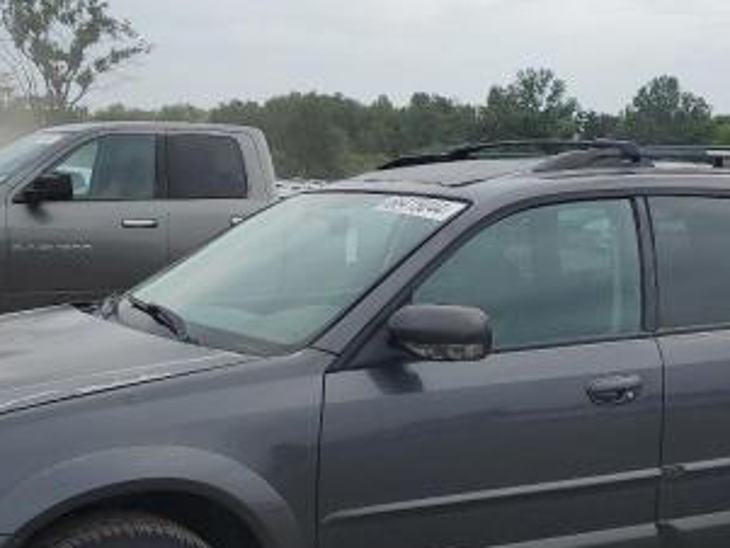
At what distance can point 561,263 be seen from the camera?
3.59 m

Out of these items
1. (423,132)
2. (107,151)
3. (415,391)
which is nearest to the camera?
(415,391)

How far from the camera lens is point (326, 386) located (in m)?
3.09

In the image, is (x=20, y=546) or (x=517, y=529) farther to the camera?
(x=517, y=529)

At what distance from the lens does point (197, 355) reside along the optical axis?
10.5 feet

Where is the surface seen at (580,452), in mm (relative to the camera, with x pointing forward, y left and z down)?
(3380, -600, 496)

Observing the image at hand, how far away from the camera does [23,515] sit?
2.66 meters

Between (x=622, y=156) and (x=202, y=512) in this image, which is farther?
(x=622, y=156)

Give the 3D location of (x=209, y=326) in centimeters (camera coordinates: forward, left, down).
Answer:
(350, 45, 15)

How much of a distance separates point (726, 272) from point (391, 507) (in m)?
1.44

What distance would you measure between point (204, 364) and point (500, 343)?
2.77ft

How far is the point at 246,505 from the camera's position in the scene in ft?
9.55

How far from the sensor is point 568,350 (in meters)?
3.45

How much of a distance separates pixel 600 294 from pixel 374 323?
79cm

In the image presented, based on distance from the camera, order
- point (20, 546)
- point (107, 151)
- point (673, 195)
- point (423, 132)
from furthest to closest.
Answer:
1. point (423, 132)
2. point (107, 151)
3. point (673, 195)
4. point (20, 546)

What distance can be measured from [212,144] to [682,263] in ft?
16.7

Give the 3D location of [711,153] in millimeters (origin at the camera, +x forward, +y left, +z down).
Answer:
(4330, -1232, -427)

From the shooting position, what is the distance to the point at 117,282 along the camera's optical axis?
7752 millimetres

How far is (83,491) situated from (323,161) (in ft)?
118

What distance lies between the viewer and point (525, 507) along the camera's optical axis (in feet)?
10.8

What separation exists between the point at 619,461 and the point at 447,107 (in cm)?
3421

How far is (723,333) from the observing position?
3.72 metres

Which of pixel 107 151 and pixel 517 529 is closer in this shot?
pixel 517 529
